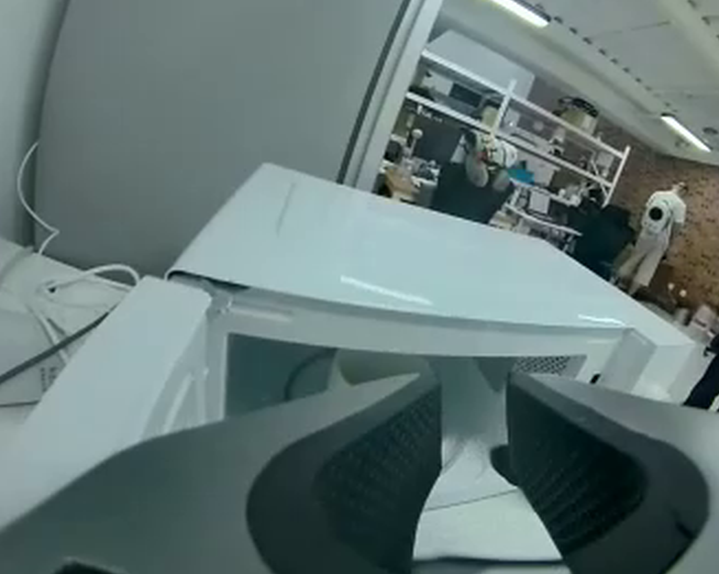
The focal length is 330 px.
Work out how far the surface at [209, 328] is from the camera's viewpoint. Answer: About 0.18 meters
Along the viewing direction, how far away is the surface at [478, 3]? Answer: About 2.55 meters
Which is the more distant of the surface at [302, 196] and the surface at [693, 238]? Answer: The surface at [693, 238]
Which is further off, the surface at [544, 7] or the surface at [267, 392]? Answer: The surface at [544, 7]
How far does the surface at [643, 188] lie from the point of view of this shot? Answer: About 3.75 meters
